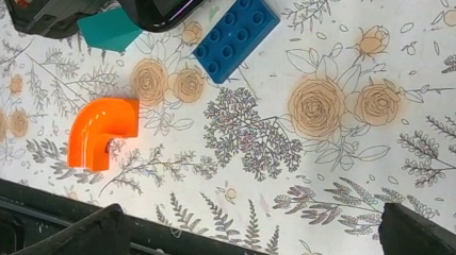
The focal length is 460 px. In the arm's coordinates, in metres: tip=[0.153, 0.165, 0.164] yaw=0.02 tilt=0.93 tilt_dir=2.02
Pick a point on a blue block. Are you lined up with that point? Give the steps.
Blue block: at (234, 34)
Where the gripper would land if lowered straight down: (383, 172)
Gap right in the image ≈ -0.101 m
Gap up in the image ≈ 0.095 m
Image right, in the arm's axes = (cos(yaw), sin(yaw)) = (cos(0.02), sin(0.02)) = (1.000, 0.020)
Image up, in the arm's axes = (-sin(yaw), cos(yaw)) = (-0.020, 1.000)
Move = gap right * image right + gap up * image up = -0.101 * (1.000, 0.020) + 0.095 * (-0.020, 1.000) = (-0.103, 0.093) m
Goal = tip + move = (0.153, 0.165) + (-0.103, 0.093) = (0.050, 0.258) m
Length of the move = sqrt((-0.103)^2 + 0.093^2) = 0.139 m
Lined up (within 0.02 m)? 0.139 >= 0.02, so no
